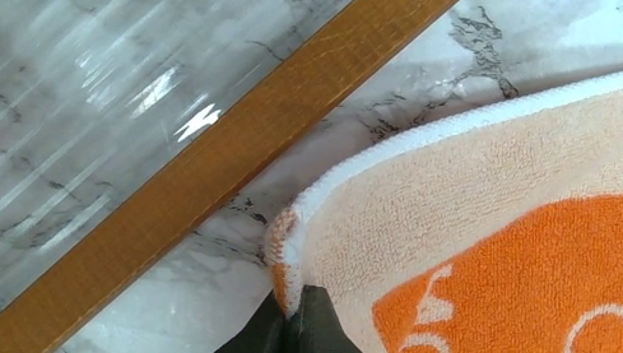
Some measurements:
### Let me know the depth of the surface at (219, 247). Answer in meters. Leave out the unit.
0.20

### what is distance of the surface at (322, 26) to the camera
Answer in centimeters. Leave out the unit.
17

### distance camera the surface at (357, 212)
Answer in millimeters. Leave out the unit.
184

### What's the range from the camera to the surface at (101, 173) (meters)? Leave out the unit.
0.19

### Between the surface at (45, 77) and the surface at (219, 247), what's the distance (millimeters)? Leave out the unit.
81

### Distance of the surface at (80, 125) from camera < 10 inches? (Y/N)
Y

